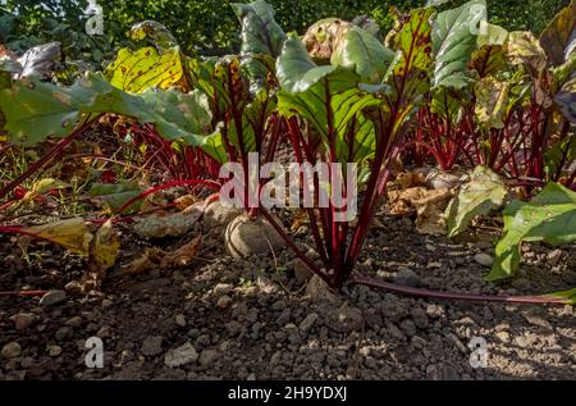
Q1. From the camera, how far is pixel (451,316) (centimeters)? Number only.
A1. 99.5

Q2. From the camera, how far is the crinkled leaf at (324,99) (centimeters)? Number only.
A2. 89.7

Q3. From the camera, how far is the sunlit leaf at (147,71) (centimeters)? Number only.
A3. 113.5

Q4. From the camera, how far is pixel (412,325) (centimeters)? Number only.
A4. 97.1

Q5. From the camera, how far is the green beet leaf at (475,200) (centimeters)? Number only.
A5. 109.7

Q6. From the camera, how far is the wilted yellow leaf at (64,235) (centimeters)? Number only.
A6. 103.0

